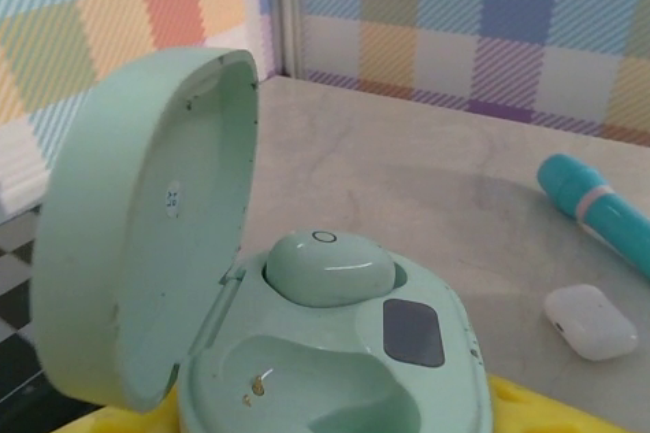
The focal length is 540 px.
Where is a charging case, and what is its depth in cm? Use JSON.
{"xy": [345, 417], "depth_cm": 6.6}
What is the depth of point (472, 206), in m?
0.509
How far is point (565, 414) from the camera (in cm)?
7.0
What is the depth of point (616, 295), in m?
0.405
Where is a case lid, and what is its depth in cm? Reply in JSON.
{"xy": [141, 166], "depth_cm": 5.1}
